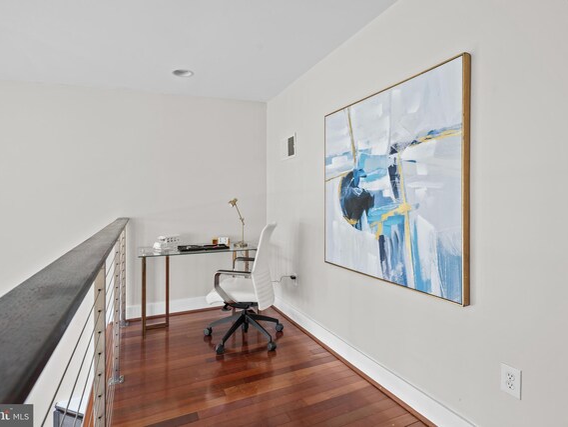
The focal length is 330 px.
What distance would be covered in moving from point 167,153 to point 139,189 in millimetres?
500

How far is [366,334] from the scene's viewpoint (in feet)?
7.70

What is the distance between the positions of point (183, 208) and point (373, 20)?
2650 millimetres

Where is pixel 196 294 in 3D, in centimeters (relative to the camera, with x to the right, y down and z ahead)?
(-101, 93, 384)

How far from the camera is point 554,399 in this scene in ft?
4.28

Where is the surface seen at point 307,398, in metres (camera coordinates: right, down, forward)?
(0.15, 1.16, 2.09)

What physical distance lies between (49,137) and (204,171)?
1.54 m

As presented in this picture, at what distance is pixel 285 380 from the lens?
2303 millimetres

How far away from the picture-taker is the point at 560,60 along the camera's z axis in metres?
1.27

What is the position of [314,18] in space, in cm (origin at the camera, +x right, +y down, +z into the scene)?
(21, -129, 221)

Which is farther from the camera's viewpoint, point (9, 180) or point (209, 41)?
point (9, 180)

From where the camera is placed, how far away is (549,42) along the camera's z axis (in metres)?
1.30

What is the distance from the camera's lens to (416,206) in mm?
1873

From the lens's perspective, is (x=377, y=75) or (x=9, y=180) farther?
(x=9, y=180)

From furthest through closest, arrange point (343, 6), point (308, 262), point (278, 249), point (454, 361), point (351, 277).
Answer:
point (278, 249)
point (308, 262)
point (351, 277)
point (343, 6)
point (454, 361)

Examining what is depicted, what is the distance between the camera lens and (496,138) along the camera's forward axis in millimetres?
1490

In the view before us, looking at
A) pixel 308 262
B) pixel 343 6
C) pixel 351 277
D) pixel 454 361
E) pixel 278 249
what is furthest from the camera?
pixel 278 249

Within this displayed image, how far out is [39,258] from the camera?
10.7 feet

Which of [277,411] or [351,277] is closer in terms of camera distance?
[277,411]

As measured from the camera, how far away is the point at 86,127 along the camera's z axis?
3.41 meters

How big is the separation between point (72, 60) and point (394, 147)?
2.71 m

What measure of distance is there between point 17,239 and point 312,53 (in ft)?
10.7

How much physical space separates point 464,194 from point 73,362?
3.69 meters
